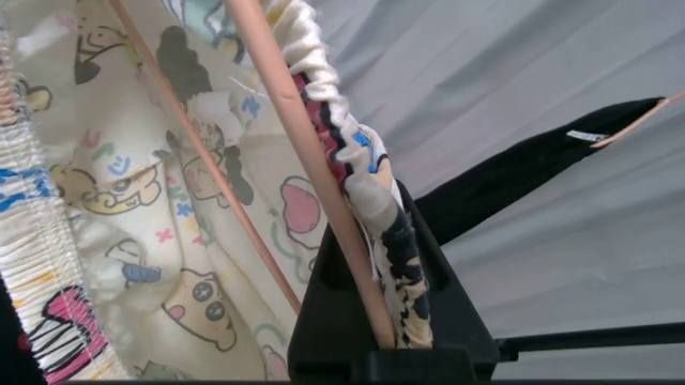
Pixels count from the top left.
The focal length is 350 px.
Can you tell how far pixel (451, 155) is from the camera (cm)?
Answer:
I'd estimate 134.8 cm.
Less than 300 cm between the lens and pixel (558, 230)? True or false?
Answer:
true
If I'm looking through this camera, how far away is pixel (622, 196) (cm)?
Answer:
Approximately 97.9 cm.
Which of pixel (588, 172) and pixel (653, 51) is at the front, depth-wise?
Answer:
Pixel (653, 51) is closer.
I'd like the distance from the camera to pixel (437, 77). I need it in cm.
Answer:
Maybe 127.1 cm.
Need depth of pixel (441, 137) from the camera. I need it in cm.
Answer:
135.2 cm or so.
